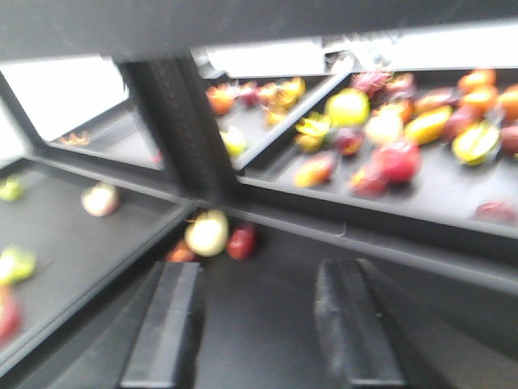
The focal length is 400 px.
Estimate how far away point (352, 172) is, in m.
1.026
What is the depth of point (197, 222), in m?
0.974
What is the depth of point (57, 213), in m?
1.316
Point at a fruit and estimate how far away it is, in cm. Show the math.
Location: (207, 232)
Opposite edges: (192, 250), (226, 216)
Size in pixels = sqrt((226 - 192)^2 + (250 - 216)^2) = 48 px
Actual size ≈ 10.9 cm
Distance from the camera = focal length * actual size / size in pixels = 400 * 10.9 / 48 = 90.8 cm
